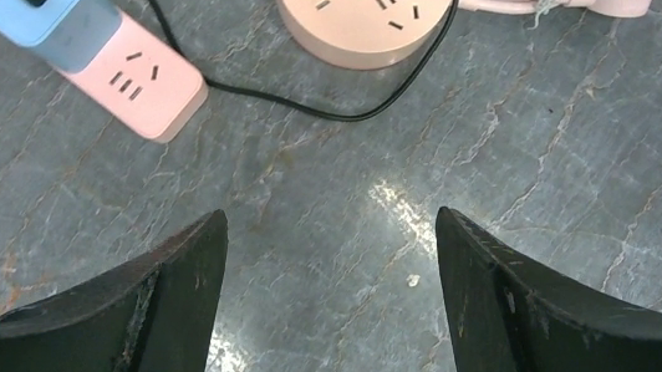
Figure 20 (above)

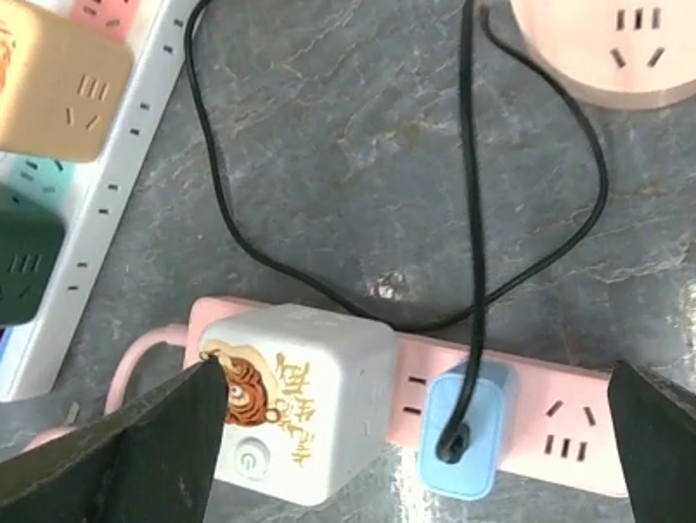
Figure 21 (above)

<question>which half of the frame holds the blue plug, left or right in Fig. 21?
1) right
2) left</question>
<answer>1) right</answer>
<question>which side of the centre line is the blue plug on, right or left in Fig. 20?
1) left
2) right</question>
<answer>1) left</answer>
